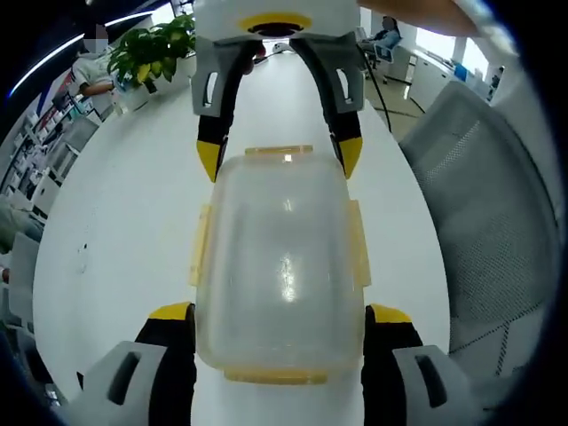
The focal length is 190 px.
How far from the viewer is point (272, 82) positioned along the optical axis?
0.404m

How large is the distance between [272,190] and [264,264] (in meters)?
0.067

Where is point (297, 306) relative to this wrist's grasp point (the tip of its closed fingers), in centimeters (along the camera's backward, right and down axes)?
(-0.2, 1.4, 1.3)

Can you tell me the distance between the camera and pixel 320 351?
0.107m

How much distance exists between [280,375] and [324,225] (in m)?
0.125

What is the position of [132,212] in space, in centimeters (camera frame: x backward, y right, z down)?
(-23.8, -24.4, -1.2)

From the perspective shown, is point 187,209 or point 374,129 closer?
point 187,209

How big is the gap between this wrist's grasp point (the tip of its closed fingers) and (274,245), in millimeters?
40

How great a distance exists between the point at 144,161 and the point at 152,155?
0.022 metres

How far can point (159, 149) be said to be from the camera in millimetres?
308

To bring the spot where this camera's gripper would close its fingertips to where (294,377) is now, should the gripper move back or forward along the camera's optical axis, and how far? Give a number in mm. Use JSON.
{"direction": "back", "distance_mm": 25}

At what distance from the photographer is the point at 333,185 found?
0.169 metres

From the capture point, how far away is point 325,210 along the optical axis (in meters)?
0.160

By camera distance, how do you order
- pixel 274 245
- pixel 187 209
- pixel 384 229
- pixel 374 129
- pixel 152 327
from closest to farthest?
pixel 152 327 → pixel 274 245 → pixel 384 229 → pixel 187 209 → pixel 374 129

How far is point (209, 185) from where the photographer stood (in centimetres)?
24.2

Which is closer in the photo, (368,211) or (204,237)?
(204,237)

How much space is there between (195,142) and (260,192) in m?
0.221

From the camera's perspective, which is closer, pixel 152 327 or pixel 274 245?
pixel 152 327

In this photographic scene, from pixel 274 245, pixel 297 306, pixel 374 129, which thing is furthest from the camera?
pixel 374 129

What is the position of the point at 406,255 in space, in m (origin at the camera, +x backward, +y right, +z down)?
(-0.177, 0.143, 0.040)

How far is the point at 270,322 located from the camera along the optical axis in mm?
122

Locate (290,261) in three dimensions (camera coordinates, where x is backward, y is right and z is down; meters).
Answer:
(-0.144, 0.007, 0.032)

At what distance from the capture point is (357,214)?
0.149 meters

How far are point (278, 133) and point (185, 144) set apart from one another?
0.177m

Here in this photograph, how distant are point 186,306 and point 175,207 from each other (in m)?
0.177

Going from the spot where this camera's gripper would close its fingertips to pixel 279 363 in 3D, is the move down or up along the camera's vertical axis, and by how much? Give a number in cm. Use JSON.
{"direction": "down", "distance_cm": 5.0}

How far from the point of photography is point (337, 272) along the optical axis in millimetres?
136
